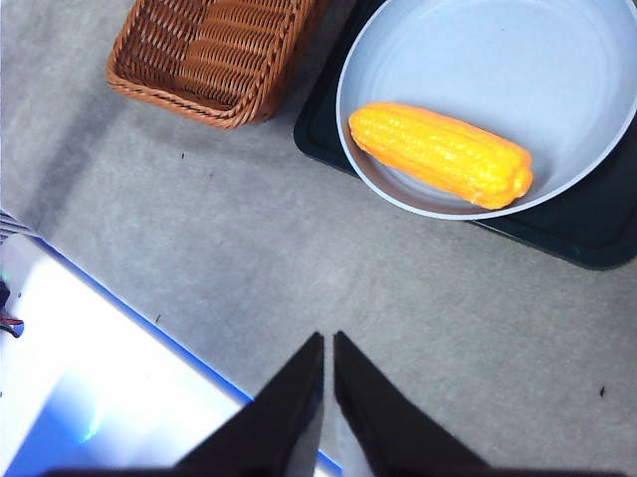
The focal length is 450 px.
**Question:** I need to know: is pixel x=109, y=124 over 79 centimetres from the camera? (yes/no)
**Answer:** No.

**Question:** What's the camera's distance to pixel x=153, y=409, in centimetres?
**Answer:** ~38.7 centimetres.

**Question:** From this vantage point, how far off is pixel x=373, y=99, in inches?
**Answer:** ~13.9 inches.

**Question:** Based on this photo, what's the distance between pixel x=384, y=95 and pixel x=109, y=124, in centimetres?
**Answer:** ~32.3 centimetres.

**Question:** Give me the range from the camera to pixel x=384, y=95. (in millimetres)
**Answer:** ~354 millimetres.

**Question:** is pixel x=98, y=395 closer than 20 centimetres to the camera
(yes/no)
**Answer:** No.

